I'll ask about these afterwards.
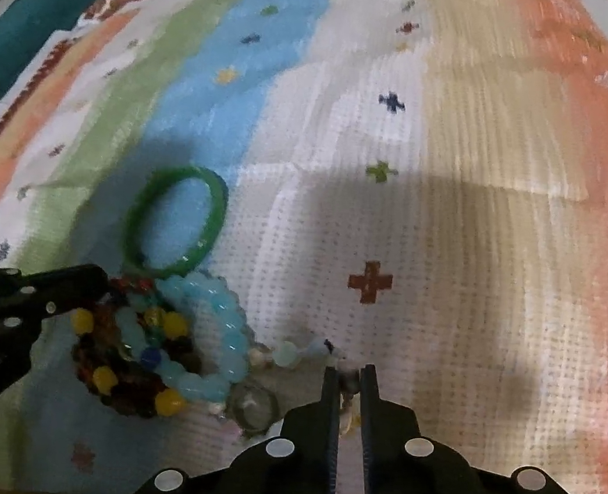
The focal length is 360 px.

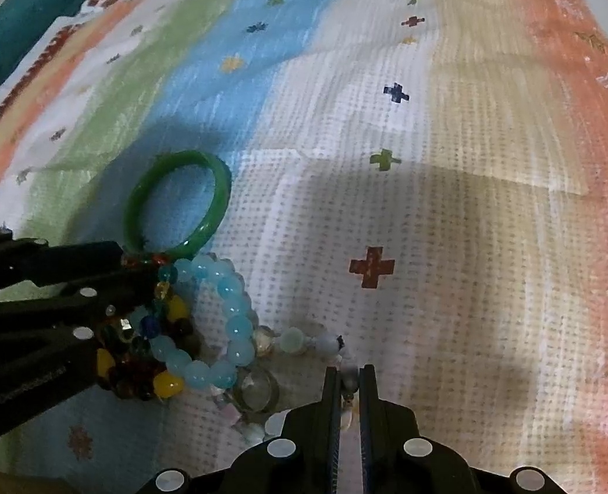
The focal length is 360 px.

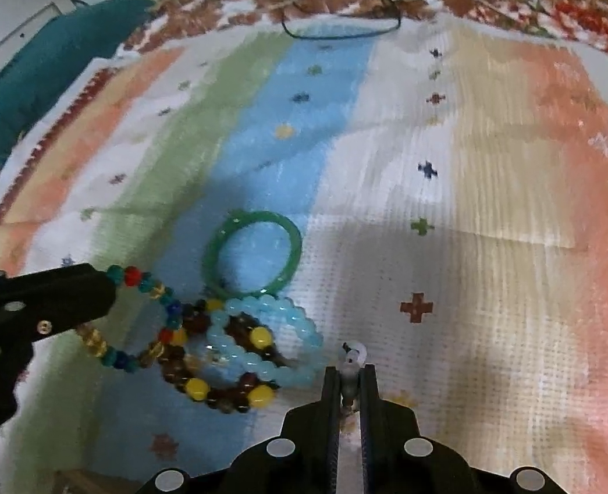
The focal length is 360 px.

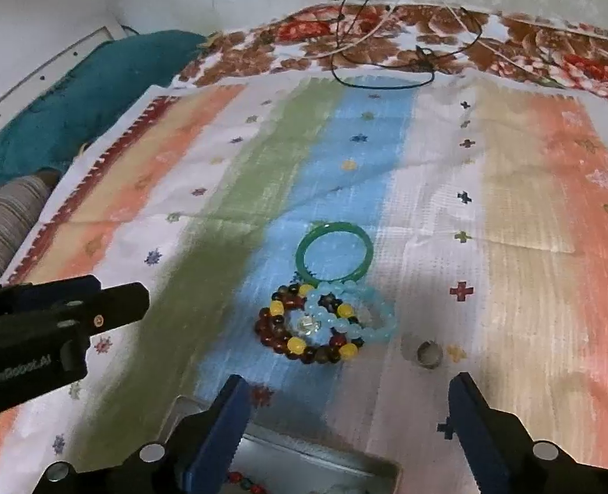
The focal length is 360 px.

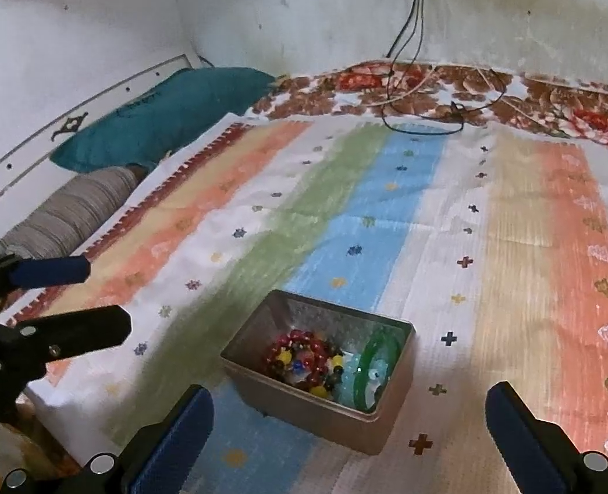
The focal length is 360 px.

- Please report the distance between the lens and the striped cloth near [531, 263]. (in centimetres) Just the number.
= 36.6
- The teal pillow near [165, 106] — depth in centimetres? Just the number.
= 93.2
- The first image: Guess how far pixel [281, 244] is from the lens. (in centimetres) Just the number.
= 17.2
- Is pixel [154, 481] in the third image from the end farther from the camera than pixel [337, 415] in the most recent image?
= No.
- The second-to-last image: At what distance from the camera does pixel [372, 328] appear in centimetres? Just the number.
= 26.8
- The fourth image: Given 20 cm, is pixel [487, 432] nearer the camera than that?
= Yes.
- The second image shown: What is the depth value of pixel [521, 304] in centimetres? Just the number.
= 13.2
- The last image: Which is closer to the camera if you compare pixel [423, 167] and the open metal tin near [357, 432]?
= open metal tin near [357, 432]
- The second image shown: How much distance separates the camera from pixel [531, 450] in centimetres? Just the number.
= 10.5
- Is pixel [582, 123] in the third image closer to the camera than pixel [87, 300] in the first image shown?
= No.
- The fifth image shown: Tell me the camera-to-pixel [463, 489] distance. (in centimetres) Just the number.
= 19.8
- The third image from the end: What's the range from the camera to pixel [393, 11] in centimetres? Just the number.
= 49.4
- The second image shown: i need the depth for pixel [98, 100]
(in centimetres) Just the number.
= 29.7
